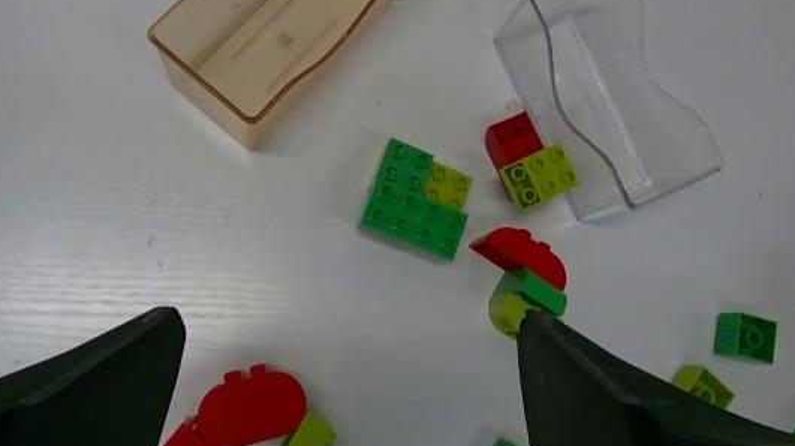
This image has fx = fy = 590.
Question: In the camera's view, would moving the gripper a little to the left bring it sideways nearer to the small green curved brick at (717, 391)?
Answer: No.

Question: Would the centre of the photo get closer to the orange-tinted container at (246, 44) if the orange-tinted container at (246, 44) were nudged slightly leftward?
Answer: No.

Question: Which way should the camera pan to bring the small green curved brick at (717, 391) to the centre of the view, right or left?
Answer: Right.

